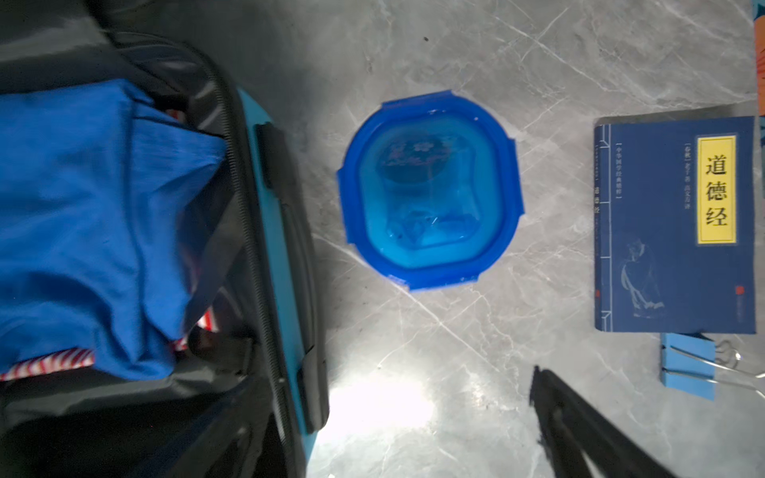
Q: Which sideways direction is toward the blue cloth seen at (104, 168) for the gripper, left or right?
A: left
Q: What's the sideways direction that gets the gripper clear of the dark-blue book?
A: left
Q: For the red-and-white striped cloth seen at (86, 361) to end up at the dark-blue book, does it shift right or left?
A: right
Q: To be placed on the dark-blue book, does the red-and-white striped cloth seen at (86, 361) have to go down or up in the frame?
A: up
Q: Compared with the blue cloth seen at (104, 168), is the red-and-white striped cloth seen at (86, 361) down or up in the picture?
A: down
